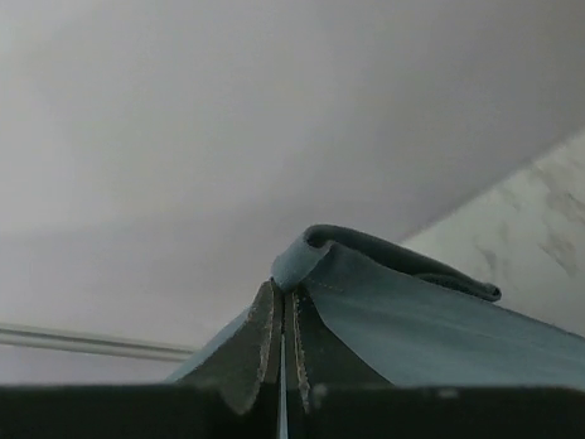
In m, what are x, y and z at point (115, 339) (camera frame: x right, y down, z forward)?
(-0.348, 0.236, 0.962)

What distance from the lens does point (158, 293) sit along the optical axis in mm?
793

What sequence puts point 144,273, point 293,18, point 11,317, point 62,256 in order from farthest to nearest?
point 11,317 > point 144,273 > point 62,256 > point 293,18

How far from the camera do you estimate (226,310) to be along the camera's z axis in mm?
882

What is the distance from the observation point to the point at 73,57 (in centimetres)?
38.9

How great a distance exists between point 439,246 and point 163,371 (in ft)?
2.136

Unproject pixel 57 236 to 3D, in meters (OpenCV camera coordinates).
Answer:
(-0.299, 0.022, 0.622)

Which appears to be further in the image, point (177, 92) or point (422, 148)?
point (422, 148)

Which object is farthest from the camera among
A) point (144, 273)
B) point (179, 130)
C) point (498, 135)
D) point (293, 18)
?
point (144, 273)

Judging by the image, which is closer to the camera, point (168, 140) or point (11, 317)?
point (168, 140)

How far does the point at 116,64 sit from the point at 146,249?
1.048 ft

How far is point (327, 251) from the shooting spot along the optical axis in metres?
0.148

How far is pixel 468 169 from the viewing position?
559 mm

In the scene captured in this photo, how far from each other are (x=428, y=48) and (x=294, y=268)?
32.3 cm

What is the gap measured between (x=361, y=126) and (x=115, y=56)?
233 millimetres

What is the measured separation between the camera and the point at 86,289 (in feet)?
2.497

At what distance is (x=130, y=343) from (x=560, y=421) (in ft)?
3.381

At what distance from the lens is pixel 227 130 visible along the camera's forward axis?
47.6 cm

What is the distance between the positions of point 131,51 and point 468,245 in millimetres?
428

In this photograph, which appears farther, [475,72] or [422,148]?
[422,148]

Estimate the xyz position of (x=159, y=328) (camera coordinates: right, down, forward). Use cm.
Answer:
(-25.4, 20.8, 93.7)

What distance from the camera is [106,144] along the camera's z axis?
0.481 meters

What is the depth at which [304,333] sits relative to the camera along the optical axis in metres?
0.101
